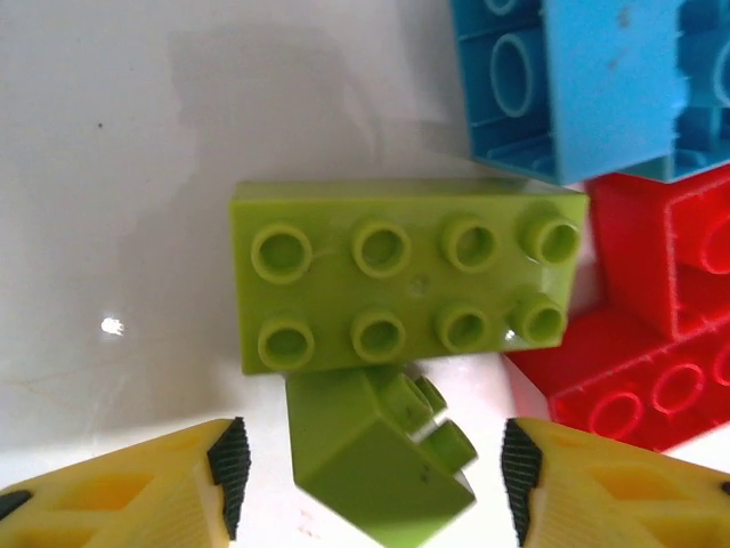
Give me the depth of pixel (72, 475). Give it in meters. 0.068
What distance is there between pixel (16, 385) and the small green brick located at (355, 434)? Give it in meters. 0.071
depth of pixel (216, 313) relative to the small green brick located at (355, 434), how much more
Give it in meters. 0.021
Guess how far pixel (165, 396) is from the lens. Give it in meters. 0.098
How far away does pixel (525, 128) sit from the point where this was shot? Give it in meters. 0.080
